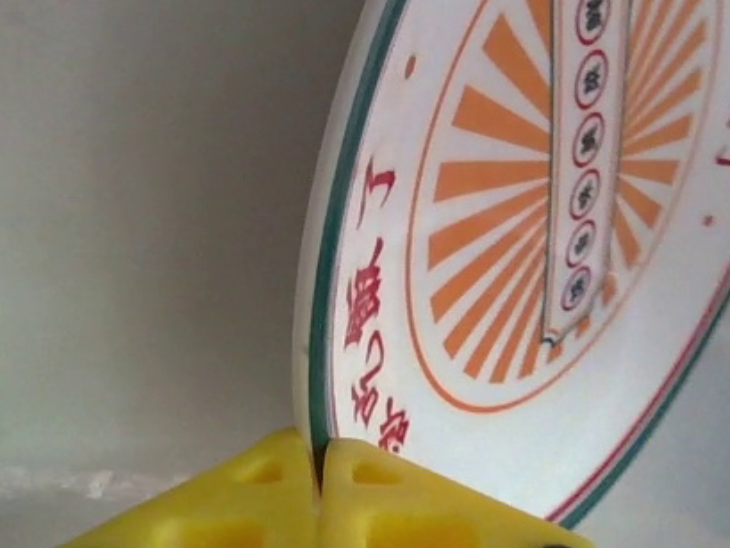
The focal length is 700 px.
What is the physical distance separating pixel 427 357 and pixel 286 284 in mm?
32

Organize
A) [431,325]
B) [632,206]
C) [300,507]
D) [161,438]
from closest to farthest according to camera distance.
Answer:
[300,507], [161,438], [431,325], [632,206]

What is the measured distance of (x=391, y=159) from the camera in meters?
0.102

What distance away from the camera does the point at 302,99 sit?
10.3cm

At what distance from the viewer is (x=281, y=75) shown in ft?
0.327

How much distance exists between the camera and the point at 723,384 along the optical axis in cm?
26.7

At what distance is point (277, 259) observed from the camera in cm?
10.9

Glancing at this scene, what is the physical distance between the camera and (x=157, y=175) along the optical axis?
9.1 centimetres

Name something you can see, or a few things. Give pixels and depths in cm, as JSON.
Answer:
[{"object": "orange sunburst plate", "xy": [577, 145], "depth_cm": 14.0}]

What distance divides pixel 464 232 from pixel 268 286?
0.120ft

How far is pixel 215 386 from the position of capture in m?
0.106

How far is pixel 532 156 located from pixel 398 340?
0.140 feet

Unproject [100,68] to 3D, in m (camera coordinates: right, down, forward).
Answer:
(-0.032, -0.025, 0.082)

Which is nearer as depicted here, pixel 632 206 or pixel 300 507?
pixel 300 507

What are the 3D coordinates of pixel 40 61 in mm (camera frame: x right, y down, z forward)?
(-38, -25, 77)

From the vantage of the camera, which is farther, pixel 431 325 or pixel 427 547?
pixel 431 325

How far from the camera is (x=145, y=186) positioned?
9.0 cm

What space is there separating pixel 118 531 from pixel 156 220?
0.132 feet
